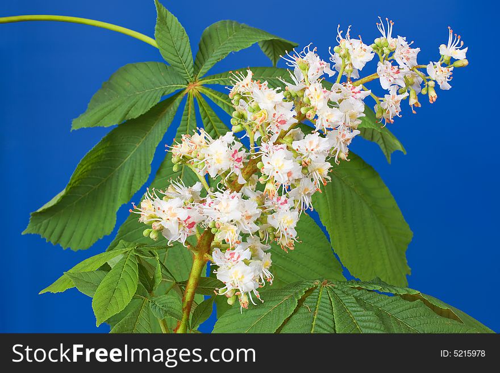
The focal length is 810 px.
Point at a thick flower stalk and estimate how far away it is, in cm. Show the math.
Pixel: (284, 154)
Edge pixels: (184, 244), (450, 29)
Size in the image = sqrt((450 - 184)^2 + (244 - 29)^2) = 342 px
Physical size ≈ 19.8 cm
Distance from the camera = focal length * physical size / size in the image = 810 * 19.8 / 342 = 46.9 cm
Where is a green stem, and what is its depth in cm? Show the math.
Pixel: (195, 279)
Edge pixels: (179, 332), (208, 229)
Size in the image = sqrt((208 - 179)^2 + (332 - 229)^2) = 107 px
Physical size ≈ 6.3 cm
Distance from the camera = focal length * physical size / size in the image = 810 * 6.3 / 107 = 47.7 cm
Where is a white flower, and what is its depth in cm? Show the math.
Pixel: (308, 65)
Edge pixels: (282, 57), (333, 74)
Size in the image = sqrt((333 - 282)^2 + (74 - 57)^2) = 54 px
Physical size ≈ 3.1 cm
Distance from the camera = focal length * physical size / size in the image = 810 * 3.1 / 54 = 46.5 cm
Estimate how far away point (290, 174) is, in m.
0.451
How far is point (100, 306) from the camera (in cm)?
44.6
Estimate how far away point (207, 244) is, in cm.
47.7
